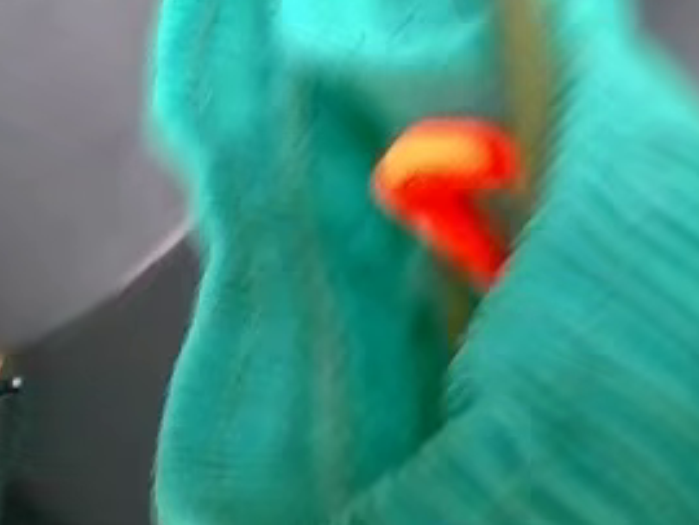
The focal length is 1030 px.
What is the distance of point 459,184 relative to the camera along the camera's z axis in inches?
4.00

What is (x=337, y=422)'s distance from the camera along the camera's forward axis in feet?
0.357

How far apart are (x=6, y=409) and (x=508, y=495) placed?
50 millimetres

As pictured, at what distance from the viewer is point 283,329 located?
0.380 feet

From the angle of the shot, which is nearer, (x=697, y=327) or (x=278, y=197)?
(x=697, y=327)

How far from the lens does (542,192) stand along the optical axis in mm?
93

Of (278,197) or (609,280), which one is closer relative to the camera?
(609,280)

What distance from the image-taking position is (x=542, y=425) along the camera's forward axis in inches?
3.24

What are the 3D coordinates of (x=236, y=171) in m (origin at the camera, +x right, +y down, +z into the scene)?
(-0.013, -0.011, 0.122)

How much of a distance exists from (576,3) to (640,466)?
0.048 metres

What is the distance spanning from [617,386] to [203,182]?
0.060 metres

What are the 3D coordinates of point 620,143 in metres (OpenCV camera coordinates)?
(0.023, -0.010, 0.090)

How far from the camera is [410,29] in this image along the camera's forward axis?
110mm

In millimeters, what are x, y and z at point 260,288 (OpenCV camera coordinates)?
(-10, 3, 118)

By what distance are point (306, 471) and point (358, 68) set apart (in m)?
0.044

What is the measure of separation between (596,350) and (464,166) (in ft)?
0.084

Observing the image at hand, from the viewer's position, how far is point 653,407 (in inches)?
3.23

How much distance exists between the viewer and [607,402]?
8.2 centimetres

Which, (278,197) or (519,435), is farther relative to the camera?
(278,197)

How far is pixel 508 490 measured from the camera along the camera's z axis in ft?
0.269
